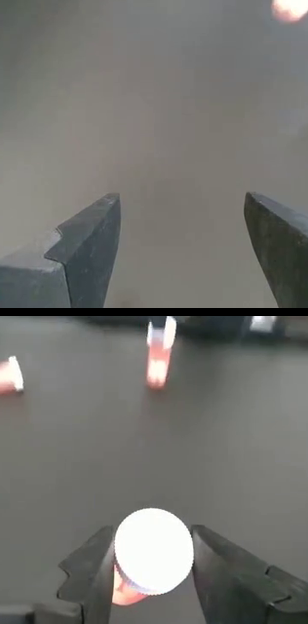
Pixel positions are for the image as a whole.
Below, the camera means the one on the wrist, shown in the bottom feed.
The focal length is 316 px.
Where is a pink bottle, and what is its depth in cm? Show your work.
Position in the image: (150, 555)
Endpoints: (154, 508), (154, 595)
Apparent size = 595 - 508 = 87 px
True size ~ 2.8 cm
Distance = focal length * true size / apparent size = 316 * 2.8 / 87 = 10.2 cm
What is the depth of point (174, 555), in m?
0.10
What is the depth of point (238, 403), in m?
0.35
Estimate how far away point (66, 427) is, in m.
0.33
